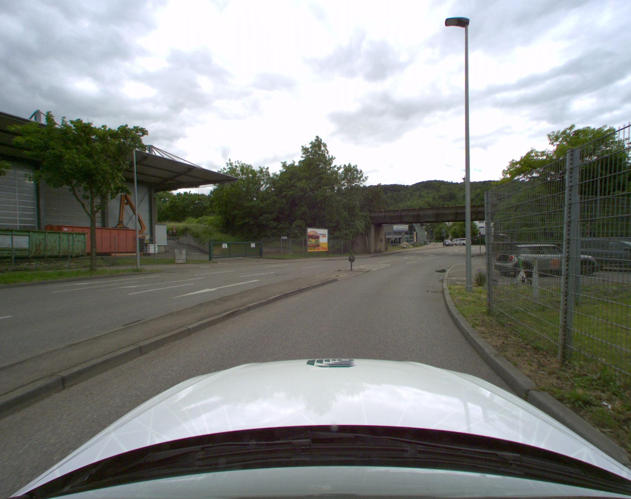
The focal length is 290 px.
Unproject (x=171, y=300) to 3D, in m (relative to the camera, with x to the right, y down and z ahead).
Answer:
(-4.13, 1.46, 8.56)

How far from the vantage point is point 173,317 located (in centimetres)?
596

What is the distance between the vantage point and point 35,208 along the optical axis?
26.2 m

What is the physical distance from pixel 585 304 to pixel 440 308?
10.0 feet

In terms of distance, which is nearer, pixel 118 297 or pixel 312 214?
pixel 118 297

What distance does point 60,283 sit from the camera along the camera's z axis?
13.6 metres

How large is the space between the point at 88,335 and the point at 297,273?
1173 cm

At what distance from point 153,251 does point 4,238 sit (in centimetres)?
1653

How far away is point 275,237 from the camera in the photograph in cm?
4182

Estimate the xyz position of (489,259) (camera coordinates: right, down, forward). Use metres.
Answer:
(3.49, 0.20, 5.65)

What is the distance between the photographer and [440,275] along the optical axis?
14.8 m

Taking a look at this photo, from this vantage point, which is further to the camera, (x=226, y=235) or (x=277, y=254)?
(x=226, y=235)

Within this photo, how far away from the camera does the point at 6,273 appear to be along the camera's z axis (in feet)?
43.8

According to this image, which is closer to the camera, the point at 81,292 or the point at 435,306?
the point at 435,306

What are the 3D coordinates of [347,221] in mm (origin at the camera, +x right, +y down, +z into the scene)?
(4817, -3992, 41820)

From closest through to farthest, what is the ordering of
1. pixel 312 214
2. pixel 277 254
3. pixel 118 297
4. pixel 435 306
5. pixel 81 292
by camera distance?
pixel 435 306, pixel 118 297, pixel 81 292, pixel 277 254, pixel 312 214

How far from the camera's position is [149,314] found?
22.7 feet

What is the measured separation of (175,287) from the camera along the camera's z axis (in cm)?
1134

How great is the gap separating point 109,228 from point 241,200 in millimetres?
18149

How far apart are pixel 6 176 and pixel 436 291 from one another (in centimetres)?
1821

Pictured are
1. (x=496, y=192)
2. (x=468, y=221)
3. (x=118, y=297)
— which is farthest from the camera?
(x=118, y=297)

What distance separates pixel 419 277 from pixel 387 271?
3132mm

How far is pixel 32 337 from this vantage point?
5.25m
